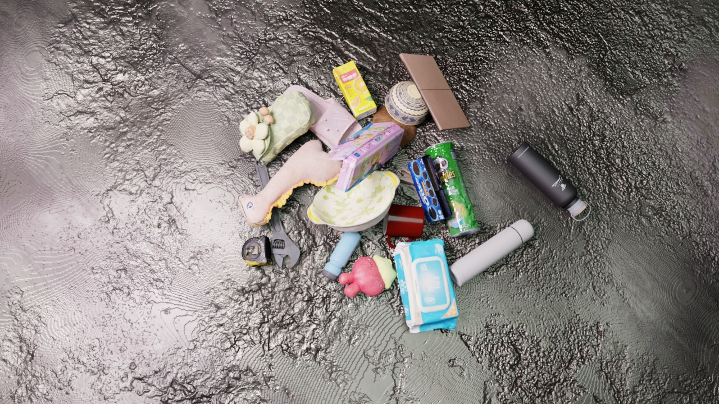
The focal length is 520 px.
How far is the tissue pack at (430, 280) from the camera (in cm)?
115.4
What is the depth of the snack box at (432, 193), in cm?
118.8
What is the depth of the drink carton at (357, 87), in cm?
126.0
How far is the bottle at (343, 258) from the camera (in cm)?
116.5
